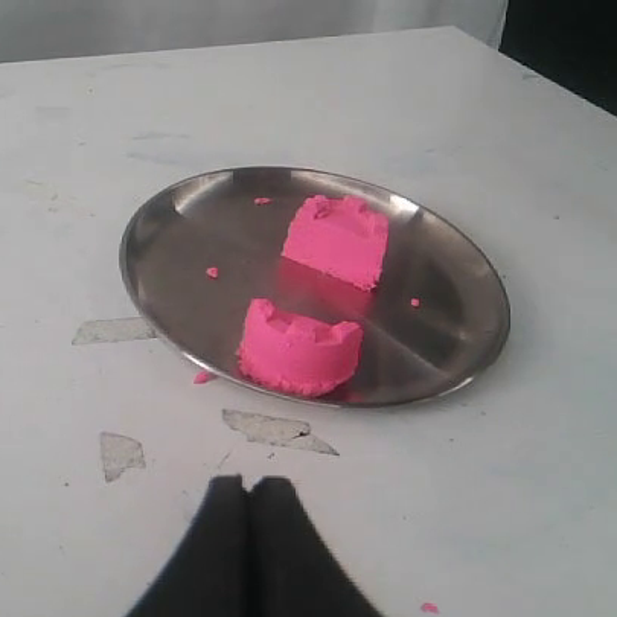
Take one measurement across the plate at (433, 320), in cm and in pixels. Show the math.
Physical size ~ 25.5 cm
Edges: (122, 239), (507, 335)
Apparent size = sqrt((507 - 122)**2 + (335 - 239)**2) = 397 px
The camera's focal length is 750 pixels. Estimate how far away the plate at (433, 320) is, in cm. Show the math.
Depth = focal length * physical size / apparent size = 750 * 25.5 / 397 = 48.2 cm
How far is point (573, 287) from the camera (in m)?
0.552
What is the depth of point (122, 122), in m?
0.656
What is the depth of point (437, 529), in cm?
37.0
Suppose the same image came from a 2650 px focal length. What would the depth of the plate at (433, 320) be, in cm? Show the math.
Depth = focal length * physical size / apparent size = 2650 * 25.5 / 397 = 170.2 cm
